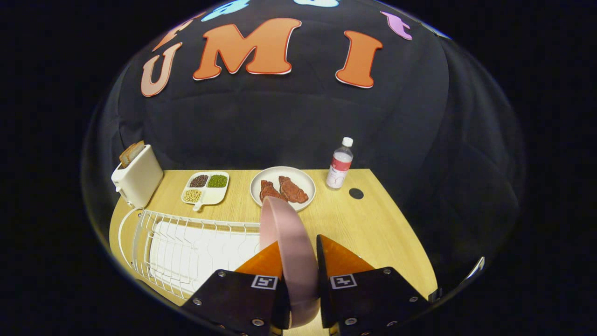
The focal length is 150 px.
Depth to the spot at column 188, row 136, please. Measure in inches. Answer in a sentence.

The distance from the camera to the spot at column 188, row 136 is 18.6 in.

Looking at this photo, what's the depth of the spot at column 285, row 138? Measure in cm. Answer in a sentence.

The distance from the camera to the spot at column 285, row 138 is 54.6 cm.

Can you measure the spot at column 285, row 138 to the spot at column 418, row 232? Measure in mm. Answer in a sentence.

The distance from the spot at column 285, row 138 to the spot at column 418, row 232 is 950 mm.

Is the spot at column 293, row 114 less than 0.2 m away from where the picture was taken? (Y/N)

N

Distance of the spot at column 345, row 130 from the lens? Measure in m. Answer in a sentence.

The distance between the lens and the spot at column 345, row 130 is 0.551 m.

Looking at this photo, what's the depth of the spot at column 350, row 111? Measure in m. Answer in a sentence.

The camera sees the spot at column 350, row 111 at a depth of 0.496 m.

